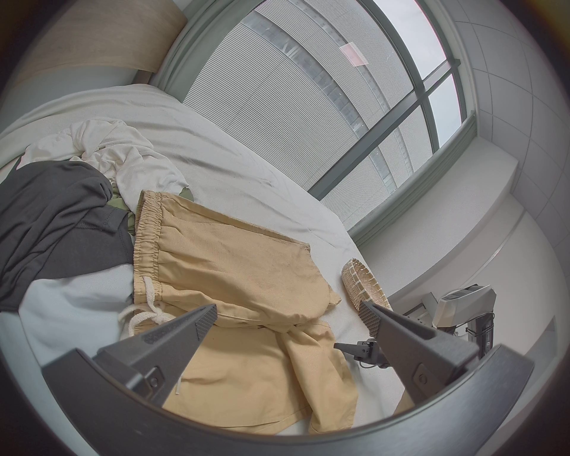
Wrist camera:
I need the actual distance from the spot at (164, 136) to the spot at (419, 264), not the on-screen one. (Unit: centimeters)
226.9 centimeters
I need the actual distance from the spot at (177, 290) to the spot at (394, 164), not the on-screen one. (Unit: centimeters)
189.0 centimeters
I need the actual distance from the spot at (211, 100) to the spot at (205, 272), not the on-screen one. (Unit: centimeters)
117.7 centimeters
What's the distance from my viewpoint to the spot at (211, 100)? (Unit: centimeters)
78.8 centimeters
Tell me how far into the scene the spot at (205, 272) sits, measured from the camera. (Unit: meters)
0.162 meters
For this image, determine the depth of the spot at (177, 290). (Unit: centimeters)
14.0 centimeters
